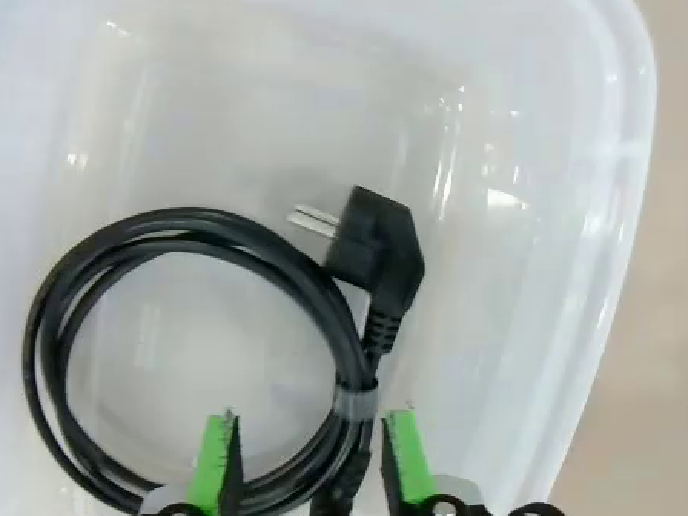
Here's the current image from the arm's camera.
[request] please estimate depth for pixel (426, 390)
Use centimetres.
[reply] about 26.9 centimetres
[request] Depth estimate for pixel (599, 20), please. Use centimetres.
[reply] about 13.6 centimetres
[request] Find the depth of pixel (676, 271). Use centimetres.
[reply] about 27.8 centimetres
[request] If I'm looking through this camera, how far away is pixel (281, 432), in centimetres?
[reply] about 25.2 centimetres
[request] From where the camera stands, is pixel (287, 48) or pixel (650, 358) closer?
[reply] pixel (287, 48)
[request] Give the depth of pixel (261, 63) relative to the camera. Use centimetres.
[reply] about 22.4 centimetres
